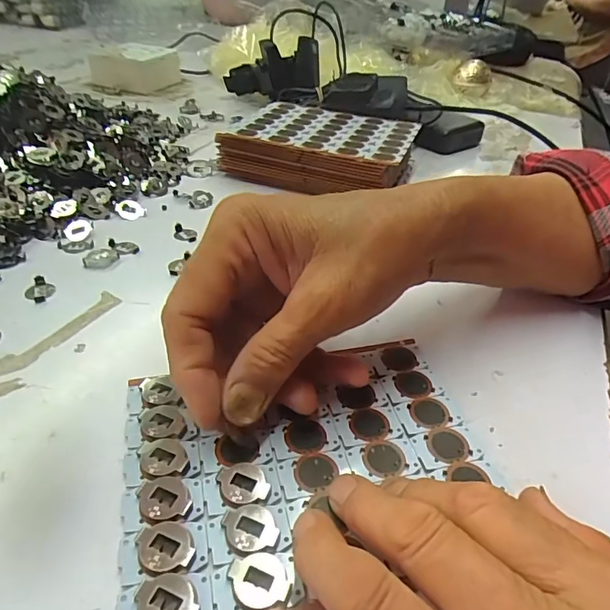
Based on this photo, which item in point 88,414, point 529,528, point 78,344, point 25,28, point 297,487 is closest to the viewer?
point 529,528

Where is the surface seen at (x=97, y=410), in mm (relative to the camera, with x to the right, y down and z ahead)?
(-95, 49, 215)

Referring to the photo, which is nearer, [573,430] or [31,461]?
[31,461]

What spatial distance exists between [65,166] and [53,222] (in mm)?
58

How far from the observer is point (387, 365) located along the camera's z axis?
0.244 meters

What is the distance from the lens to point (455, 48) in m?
0.693

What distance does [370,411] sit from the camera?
0.721 feet

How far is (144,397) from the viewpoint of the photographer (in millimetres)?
215

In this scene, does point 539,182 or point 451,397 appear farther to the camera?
point 539,182

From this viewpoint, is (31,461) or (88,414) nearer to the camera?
(31,461)

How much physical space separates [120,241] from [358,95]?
27.6 centimetres

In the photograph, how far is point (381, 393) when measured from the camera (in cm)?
22.9

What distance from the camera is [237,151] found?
40.1 centimetres

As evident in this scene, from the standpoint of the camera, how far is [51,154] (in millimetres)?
357

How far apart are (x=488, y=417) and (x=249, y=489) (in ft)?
0.388

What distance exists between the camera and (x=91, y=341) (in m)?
0.251

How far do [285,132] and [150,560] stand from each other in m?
0.345

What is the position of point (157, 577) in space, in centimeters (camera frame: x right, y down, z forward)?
(-4.9, 9.0, 15.5)

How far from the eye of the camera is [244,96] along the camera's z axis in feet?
2.027

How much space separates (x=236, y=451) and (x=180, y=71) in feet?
2.119

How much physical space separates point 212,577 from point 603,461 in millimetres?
172

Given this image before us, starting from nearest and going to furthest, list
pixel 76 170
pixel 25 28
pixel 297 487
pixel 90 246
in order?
pixel 297 487, pixel 90 246, pixel 76 170, pixel 25 28

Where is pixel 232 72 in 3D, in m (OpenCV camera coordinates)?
(-0.096, -0.305, 0.615)
